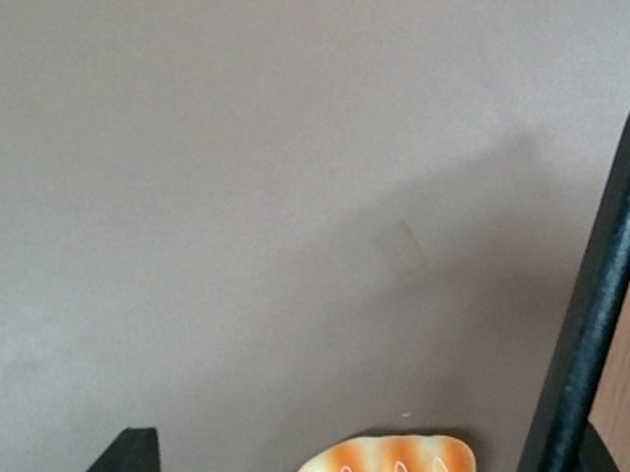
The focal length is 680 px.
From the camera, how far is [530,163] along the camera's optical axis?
0.380 m

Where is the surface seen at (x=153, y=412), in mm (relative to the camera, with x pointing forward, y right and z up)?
(397, -88, -97)

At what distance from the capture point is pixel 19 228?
407 millimetres

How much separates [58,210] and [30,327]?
6.7cm

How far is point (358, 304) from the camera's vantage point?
388mm

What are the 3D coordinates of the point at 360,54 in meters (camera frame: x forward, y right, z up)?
(0.393, 0.027, 0.108)

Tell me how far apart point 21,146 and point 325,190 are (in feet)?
0.578

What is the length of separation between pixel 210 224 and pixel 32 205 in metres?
0.102

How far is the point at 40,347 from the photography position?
1.326 ft

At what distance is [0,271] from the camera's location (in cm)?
40.7

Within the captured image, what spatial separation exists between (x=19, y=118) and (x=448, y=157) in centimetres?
24.9

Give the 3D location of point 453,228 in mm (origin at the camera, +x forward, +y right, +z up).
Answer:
(383, 81, 5)

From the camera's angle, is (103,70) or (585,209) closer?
(585,209)

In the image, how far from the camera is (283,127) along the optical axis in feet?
1.298

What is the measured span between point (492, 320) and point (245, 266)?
0.144m

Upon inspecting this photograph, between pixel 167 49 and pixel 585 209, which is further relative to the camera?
pixel 167 49

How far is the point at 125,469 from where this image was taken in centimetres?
13.8

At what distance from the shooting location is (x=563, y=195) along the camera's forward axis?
0.376 meters

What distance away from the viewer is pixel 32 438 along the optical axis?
403 mm

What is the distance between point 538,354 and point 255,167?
0.639 feet

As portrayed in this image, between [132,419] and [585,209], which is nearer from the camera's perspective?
[585,209]
